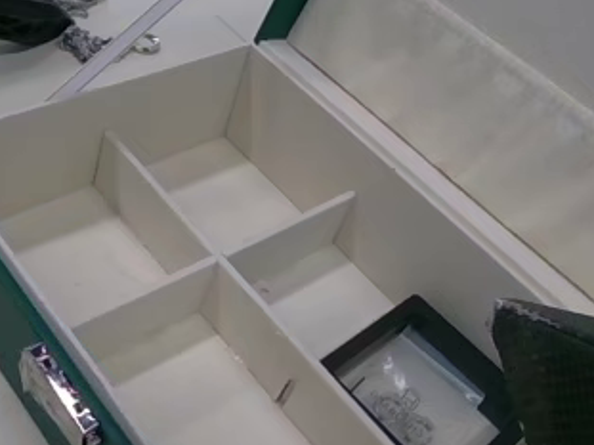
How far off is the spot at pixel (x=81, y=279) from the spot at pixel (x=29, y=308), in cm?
7.5
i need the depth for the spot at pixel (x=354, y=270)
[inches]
13.9
